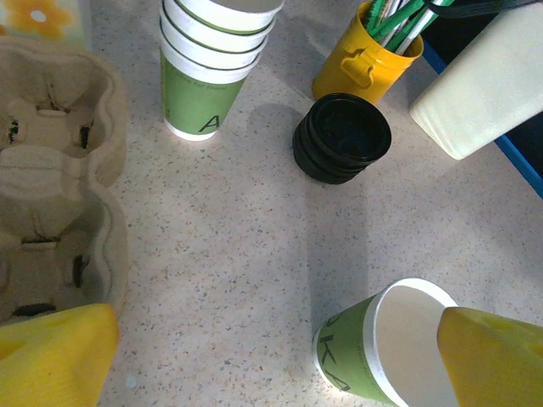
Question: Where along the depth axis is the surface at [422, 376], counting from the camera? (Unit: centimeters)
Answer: 21.4

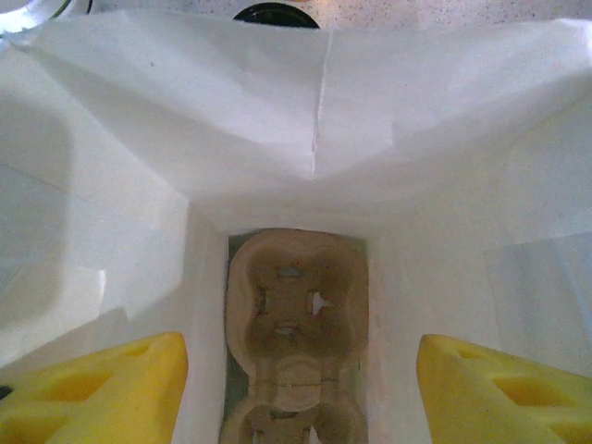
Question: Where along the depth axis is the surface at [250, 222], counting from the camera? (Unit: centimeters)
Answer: 21.2

